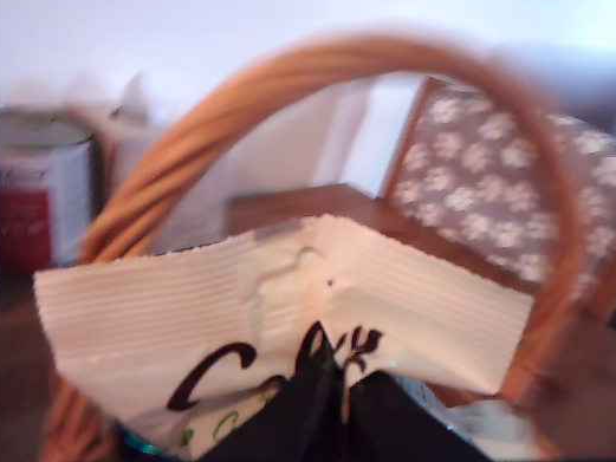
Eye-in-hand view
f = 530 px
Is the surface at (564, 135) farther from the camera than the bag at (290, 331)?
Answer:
Yes.
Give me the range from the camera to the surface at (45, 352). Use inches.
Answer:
15
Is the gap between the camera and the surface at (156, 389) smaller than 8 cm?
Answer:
No.
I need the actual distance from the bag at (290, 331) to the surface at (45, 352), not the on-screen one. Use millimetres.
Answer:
324
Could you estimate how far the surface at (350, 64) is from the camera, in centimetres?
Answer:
14
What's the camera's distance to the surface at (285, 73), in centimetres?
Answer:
13
